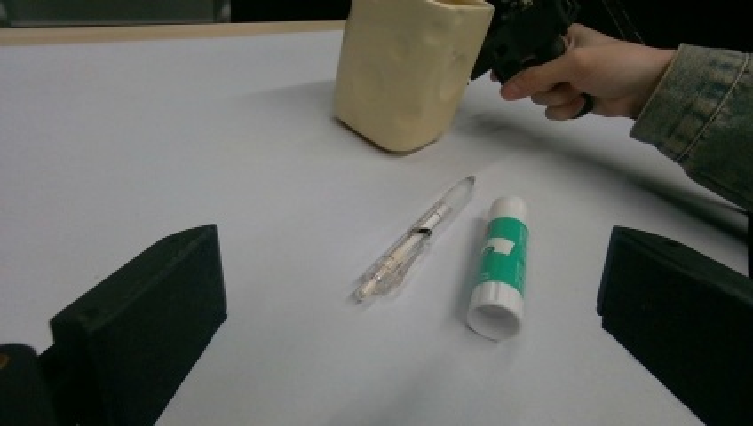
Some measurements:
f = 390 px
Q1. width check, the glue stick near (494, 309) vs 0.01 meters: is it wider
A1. yes

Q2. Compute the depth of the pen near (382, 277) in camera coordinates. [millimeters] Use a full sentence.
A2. The z-distance from the camera to the pen near (382, 277) is 196 millimeters.

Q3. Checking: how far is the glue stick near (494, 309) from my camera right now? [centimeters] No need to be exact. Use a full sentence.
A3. The distance from the camera to the glue stick near (494, 309) is 18 centimeters.

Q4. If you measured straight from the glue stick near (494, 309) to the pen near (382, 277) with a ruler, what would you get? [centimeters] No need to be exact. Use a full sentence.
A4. distance from the glue stick near (494, 309) to the pen near (382, 277) is roughly 6 centimeters

